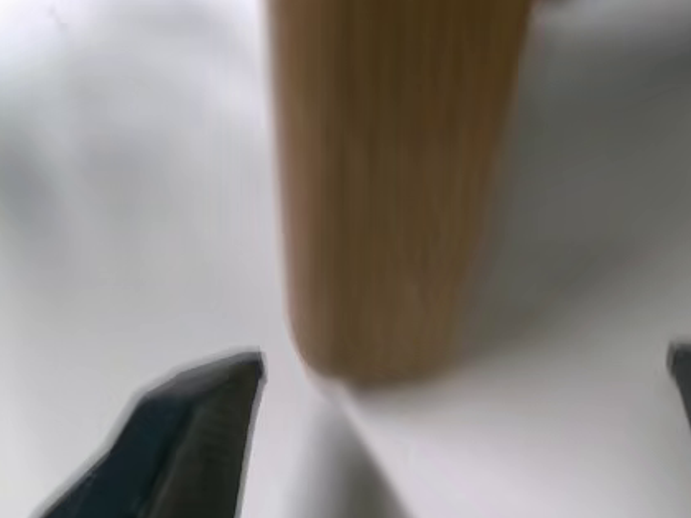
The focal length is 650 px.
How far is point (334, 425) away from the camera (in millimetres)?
115

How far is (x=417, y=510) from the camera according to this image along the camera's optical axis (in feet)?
0.33

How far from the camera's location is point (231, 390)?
3.33 inches

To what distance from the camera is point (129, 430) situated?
0.07 meters

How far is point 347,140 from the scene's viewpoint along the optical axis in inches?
3.26

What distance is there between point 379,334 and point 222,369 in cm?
2.9

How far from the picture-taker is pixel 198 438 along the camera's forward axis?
73 mm

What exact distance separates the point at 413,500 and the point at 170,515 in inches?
1.91

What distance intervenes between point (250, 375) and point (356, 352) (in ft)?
0.08

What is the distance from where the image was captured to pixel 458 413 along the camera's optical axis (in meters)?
0.11

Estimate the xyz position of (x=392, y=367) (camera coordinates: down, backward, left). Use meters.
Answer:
(0.019, -0.111, -0.008)

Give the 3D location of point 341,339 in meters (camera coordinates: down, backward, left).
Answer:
(0.013, -0.108, 0.001)

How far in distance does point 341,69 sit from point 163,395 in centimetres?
4.3

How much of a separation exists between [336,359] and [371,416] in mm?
12

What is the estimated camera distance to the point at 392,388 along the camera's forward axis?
0.12 m

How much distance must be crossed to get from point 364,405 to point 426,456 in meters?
0.01

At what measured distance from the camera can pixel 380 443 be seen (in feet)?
0.36

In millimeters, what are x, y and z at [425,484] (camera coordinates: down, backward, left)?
(37, -102, -13)
